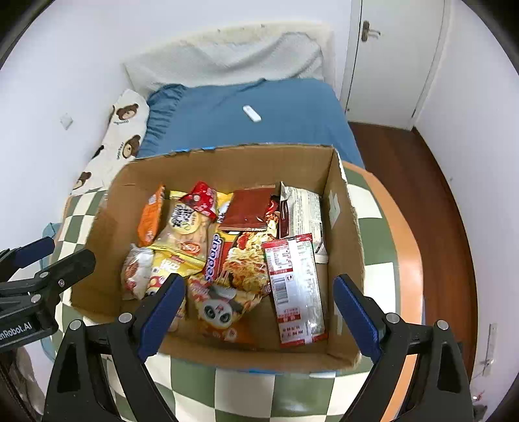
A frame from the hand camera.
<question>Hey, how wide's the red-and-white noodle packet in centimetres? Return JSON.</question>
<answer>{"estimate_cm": 5}</answer>
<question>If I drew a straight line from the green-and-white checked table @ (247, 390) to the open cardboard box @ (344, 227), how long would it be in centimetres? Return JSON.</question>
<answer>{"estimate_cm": 23}</answer>
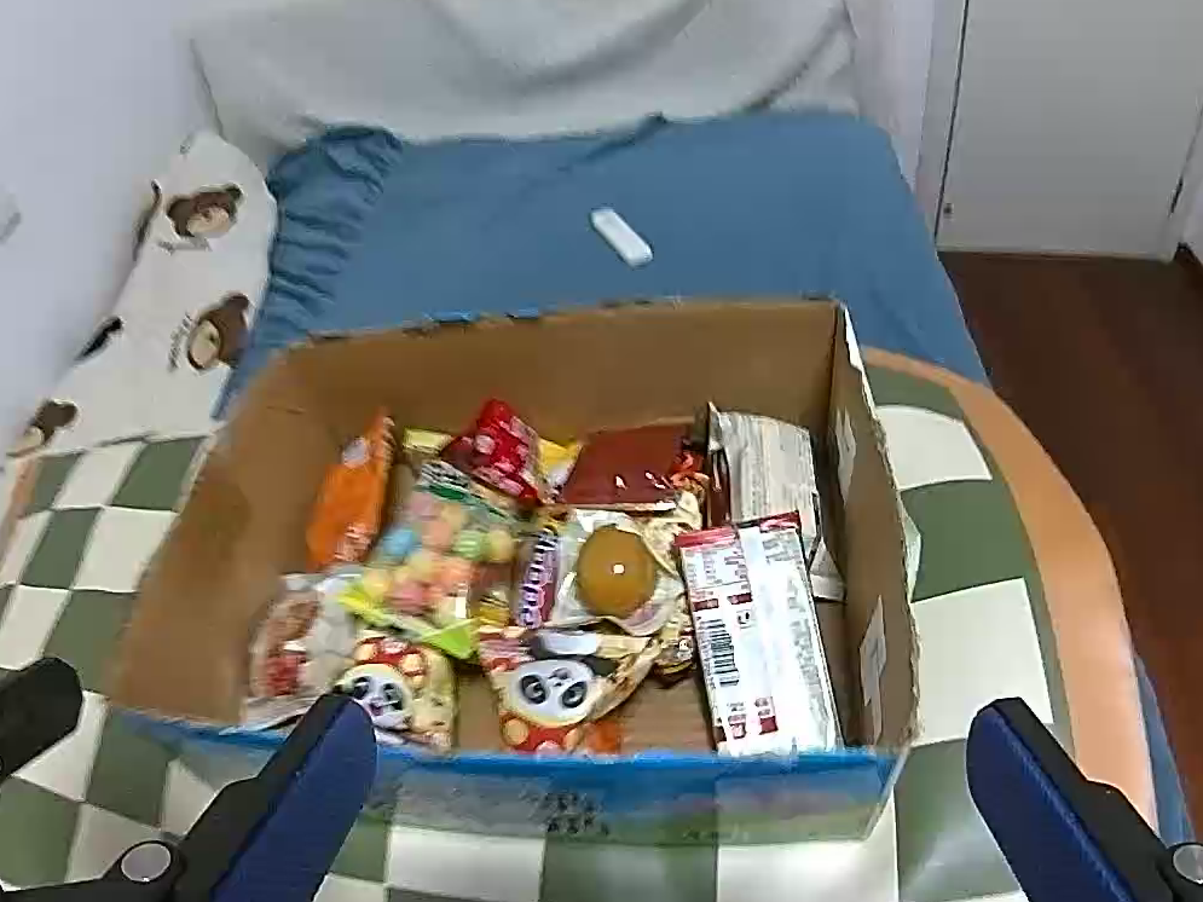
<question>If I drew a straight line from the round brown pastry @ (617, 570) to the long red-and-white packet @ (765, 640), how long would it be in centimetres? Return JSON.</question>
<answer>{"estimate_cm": 7}</answer>
